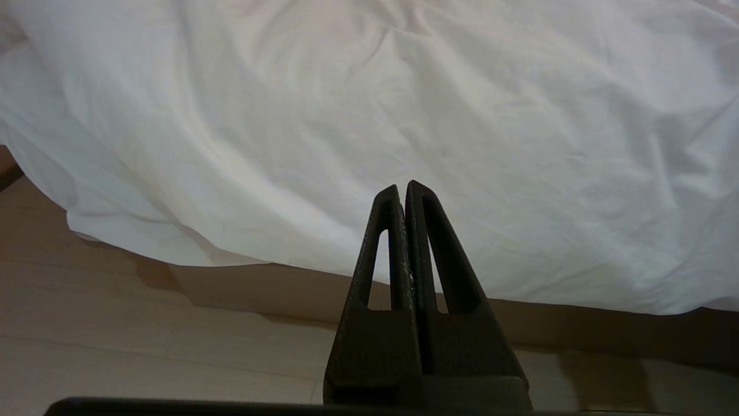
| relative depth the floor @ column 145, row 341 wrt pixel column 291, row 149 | 42.0 cm. |
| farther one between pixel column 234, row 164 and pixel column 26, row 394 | Pixel column 26, row 394. |
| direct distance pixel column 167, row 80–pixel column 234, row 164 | 11.2 cm. |
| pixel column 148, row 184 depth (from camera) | 38.6 cm. |
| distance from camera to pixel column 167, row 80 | 37.6 cm. |
